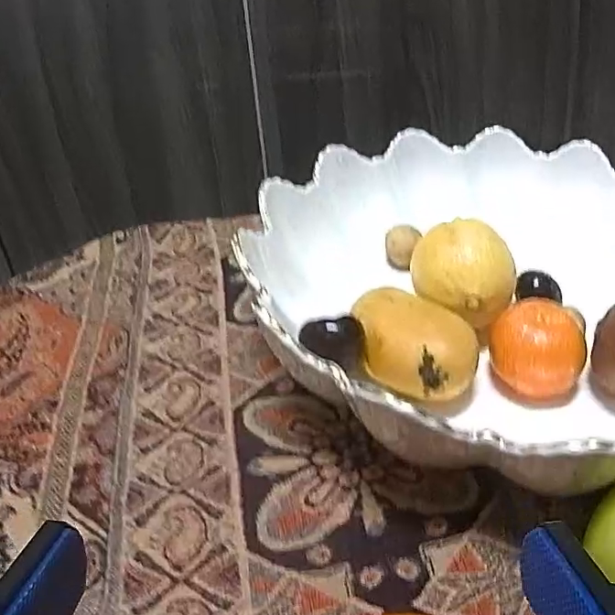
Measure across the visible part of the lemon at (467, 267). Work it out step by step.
Physical size ~ 5.2 cm
Edges: (420, 240), (513, 295)
Apparent size = sqrt((513 - 420)**2 + (295 - 240)**2) = 108 px
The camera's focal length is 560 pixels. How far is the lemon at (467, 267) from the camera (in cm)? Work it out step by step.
Depth = focal length * physical size / apparent size = 560 * 5.2 / 108 = 27.0 cm
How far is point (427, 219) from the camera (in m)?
0.353
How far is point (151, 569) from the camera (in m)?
0.201
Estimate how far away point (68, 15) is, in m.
0.544
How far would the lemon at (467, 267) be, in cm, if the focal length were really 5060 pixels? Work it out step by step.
Depth = focal length * physical size / apparent size = 5060 * 5.2 / 108 = 243.6 cm
